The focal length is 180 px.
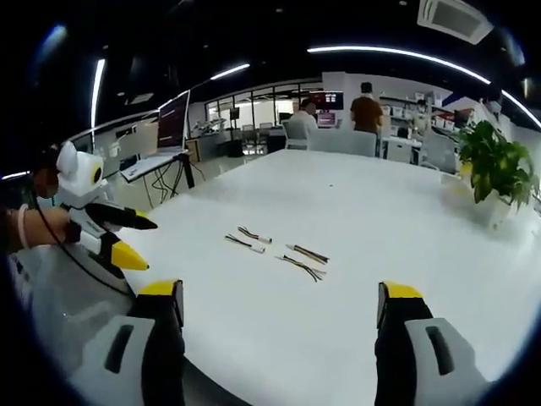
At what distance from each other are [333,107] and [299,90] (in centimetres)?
147.9

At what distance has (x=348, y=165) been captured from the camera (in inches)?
32.39

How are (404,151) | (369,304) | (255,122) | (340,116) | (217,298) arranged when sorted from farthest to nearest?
(255,122), (340,116), (404,151), (217,298), (369,304)

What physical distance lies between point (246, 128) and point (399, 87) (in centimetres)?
498.0

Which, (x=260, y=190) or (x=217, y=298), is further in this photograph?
(x=260, y=190)

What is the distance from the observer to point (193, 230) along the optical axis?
39.9 centimetres

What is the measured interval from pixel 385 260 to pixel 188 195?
632mm

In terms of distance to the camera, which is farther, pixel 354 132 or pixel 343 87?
pixel 343 87

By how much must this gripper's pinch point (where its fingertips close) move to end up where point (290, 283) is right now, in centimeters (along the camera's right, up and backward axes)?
(1.1, -6.4, -12.5)

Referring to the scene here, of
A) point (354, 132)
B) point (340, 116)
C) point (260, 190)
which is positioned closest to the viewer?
point (260, 190)

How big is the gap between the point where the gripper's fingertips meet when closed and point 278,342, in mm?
117

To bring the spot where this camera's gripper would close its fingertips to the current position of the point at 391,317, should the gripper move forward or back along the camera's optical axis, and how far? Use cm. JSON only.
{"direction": "back", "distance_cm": 6.5}

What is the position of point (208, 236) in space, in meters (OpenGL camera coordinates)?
(-0.150, -0.069, -0.374)

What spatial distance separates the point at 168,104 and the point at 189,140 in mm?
4442

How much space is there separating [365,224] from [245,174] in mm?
549

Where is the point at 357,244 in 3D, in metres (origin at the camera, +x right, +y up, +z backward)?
(0.160, -0.076, -0.316)

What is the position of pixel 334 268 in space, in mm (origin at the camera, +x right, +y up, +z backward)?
(96, -104, -271)

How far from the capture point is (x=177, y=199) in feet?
1.915

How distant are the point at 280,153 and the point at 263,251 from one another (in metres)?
0.936

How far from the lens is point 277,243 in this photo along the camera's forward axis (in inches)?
13.50

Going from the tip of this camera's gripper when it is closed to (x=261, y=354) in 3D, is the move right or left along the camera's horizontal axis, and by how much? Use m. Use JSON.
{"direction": "left", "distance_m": 0.028}

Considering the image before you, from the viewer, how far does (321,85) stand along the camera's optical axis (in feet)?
14.063

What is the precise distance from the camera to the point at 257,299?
0.758 feet

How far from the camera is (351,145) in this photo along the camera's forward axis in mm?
1046

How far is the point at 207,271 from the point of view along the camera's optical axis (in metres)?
0.282

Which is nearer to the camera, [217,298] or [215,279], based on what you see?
[217,298]

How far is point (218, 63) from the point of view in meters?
3.216
